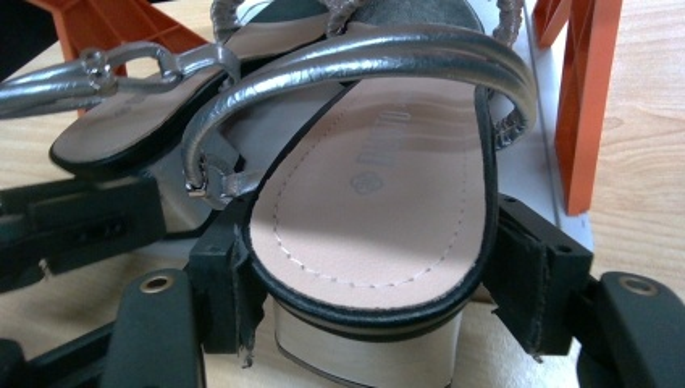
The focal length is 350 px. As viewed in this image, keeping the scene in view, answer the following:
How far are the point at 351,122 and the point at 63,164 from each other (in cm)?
11.2

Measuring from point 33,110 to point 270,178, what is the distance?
102 mm

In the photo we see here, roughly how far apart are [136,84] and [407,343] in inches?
5.37

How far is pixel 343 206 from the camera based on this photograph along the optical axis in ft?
0.223

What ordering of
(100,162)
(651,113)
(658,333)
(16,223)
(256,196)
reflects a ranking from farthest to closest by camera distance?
(651,113) > (100,162) > (16,223) > (256,196) > (658,333)

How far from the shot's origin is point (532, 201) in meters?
0.133

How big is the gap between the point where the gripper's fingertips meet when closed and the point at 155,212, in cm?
8.3

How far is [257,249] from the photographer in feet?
0.208

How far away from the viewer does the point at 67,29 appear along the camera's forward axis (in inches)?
7.06

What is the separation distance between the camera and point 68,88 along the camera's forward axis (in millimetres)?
112

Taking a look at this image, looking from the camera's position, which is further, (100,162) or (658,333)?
(100,162)

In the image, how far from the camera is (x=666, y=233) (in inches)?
4.89

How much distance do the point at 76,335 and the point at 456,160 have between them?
17.8cm

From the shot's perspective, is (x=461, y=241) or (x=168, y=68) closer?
(x=461, y=241)

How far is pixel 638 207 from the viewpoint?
13.2 cm

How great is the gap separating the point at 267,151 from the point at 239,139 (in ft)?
0.062

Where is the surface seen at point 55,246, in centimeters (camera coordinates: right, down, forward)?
(-8.8, 1.6, 10.7)

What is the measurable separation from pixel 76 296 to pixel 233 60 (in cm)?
13.7

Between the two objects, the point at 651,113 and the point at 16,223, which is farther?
the point at 651,113

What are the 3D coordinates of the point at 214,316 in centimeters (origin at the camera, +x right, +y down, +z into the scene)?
(-2.2, 2.1, 6.1)

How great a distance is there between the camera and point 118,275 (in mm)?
171

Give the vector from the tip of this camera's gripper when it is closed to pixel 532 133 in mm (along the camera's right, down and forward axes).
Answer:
(75, -33, 41)

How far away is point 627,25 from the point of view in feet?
0.650

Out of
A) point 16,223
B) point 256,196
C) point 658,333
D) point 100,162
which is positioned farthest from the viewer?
point 100,162

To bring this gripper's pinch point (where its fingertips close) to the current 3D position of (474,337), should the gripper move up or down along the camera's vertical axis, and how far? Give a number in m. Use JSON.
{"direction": "down", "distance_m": 0.042}

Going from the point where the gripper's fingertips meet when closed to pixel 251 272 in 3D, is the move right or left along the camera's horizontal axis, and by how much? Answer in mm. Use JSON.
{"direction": "left", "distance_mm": 26}

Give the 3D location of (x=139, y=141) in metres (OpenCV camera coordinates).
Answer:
(-0.073, -0.019, 0.126)
